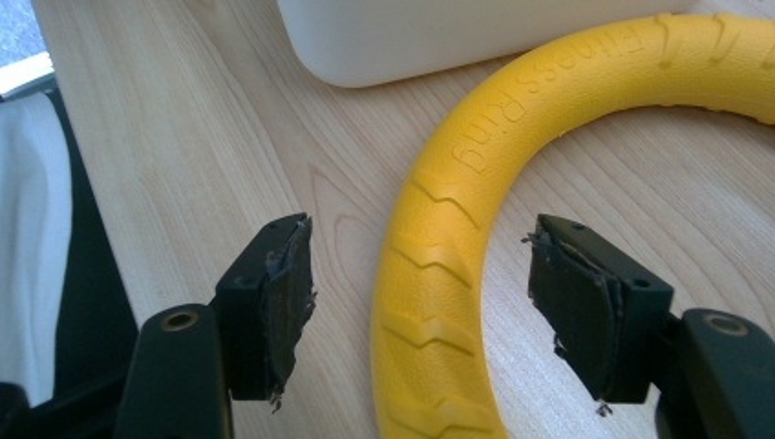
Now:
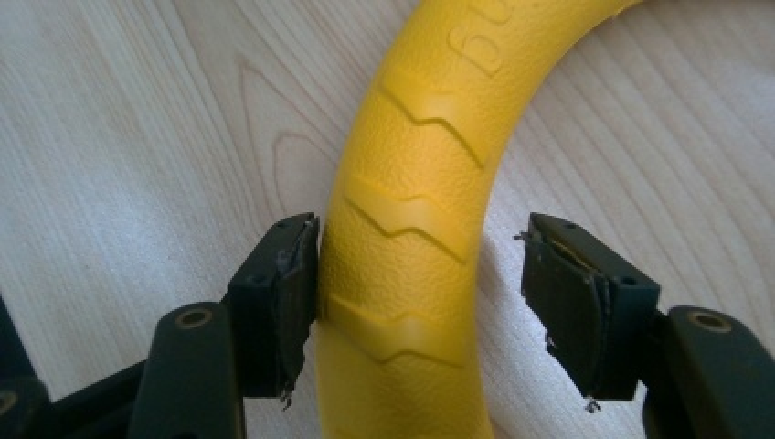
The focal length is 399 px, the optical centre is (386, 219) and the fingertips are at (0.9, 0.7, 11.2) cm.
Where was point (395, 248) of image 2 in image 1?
[426, 275]
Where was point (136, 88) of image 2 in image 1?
[241, 188]
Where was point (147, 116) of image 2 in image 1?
[247, 205]
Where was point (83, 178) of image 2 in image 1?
[202, 247]
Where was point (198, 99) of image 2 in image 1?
[283, 194]
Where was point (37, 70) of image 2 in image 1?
[177, 178]
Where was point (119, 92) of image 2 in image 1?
[230, 190]
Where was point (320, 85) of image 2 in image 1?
[367, 183]
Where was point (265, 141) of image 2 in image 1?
[329, 221]
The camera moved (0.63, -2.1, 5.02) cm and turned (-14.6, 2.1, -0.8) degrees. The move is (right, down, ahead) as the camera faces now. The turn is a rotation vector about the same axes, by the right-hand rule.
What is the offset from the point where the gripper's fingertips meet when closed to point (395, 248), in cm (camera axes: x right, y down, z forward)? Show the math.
Same point in image 1: (426, 275)
Lens distortion: small
Without the rotation = (426, 275) rotated by (14.6, -2.1, 0.8) degrees = (411, 173)
Shift in y = 173 - 248 = -75 px
Pixels from centre = 173 - 219 = -46 px
Depth = (focal length * move down - pixels from centre * move ahead) / shift = (399 * (-2.1) - (-46) * 5.02) / (-75) = (-837.9 - (-230.92)) / (-75) = -606.98 / (-75) = 8.1 cm
Right of the camera = (x - centre x) * depth / focal length = (395 - 386) * 8.1 / 399 = 0.2 cm
Down from the camera = (y - centre y) * depth / focal length = (248 - 219) * 8.1 / 399 = 0.6 cm
Offset = (right, down, depth) - fingertips = (0.2, 0.6, 8.1) - (0.9, 0.7, 11.2) = (-0.7, -0.1, -3.1) cm
Between the fingers? maybe
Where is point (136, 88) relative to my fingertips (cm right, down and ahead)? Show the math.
Same point in image 1: (241, 188)
Lens distortion: small
Without the rotation = (241, 188) rotated by (14.6, -2.1, 0.8) degrees = (217, 78)
Shift in x = 217 - 136 = 81 px
Pixels from centre = 217 - 386 = -169 px
Depth = (focal length * move right - pixels from centre * move ahead) / shift = (399 * 0.63 - (-169) * 5.02) / 81 = (251.37 - (-848.38)) / 81 = 1099.75 / 81 = 13.6 cm
Right of the camera = (x - centre x) * depth / focal length = (136 - 386) * 13.6 / 399 = -8.5 cm
Down from the camera = (y - centre y) * depth / focal length = (88 - 219) * 13.6 / 399 = -4.5 cm
Offset = (right, down, depth) - fingertips = (-8.5, -4.5, 13.6) - (0.9, 0.7, 11.2) = (-9.4, -5.2, 2.4) cm
Between the fingers? no
